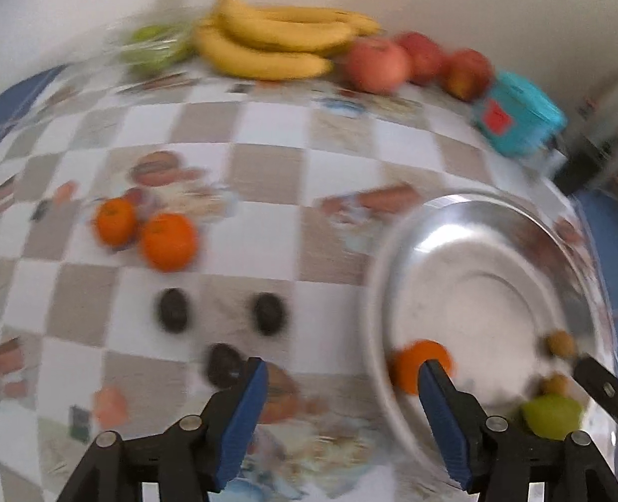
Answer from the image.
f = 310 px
Depth-wise, which is further back, pixel (287, 321) or pixel (96, 193)? Pixel (96, 193), it's more distant.
Find the distance between pixel (590, 381) and the camera. Around 11.4 cm.
Pixel (363, 44) is how far from the camera? 28.7 cm from the camera.
How much is the distance from pixel (590, 381) to pixel (96, 193)? Looks like 40.4 cm.
How much distance separates the camera from pixel (370, 306)? Roughly 17.3 cm.
What's the straight distance from pixel (241, 478) over to pixel (376, 313)? roughly 13.3 cm
distance from camera to pixel (376, 313)? About 17.3 cm from the camera.
